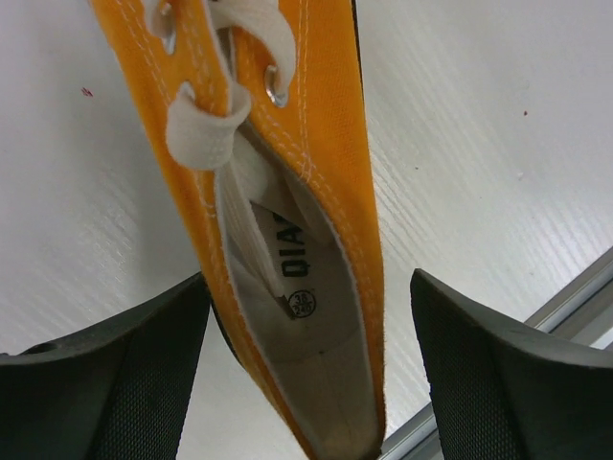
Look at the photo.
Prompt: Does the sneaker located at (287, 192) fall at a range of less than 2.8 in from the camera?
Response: no

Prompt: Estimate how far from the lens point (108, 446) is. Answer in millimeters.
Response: approximately 77 mm

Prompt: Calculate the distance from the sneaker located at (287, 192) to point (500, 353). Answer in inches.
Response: approximately 2.4 in

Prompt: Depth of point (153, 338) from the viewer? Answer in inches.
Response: approximately 3.8 in

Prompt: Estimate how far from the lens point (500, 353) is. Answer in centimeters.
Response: approximately 7.7 cm

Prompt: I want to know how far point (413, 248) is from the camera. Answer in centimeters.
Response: approximately 17.0 cm

